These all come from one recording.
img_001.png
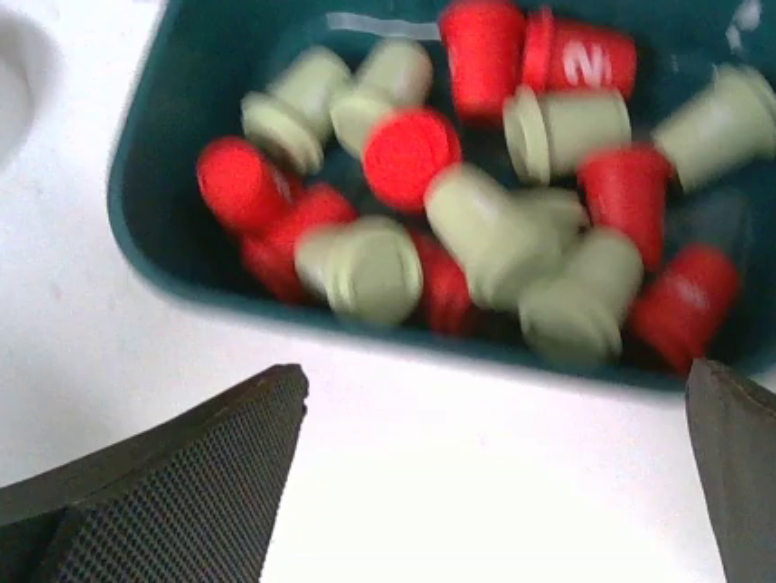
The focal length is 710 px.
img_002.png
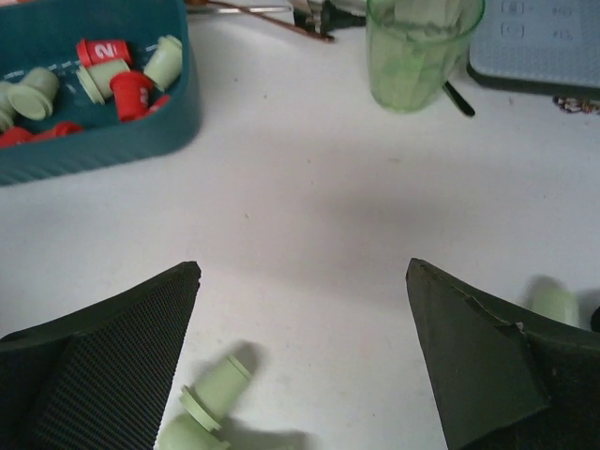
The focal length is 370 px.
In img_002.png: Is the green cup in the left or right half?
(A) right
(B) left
(B)
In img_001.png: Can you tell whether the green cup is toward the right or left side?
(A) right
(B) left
(A)
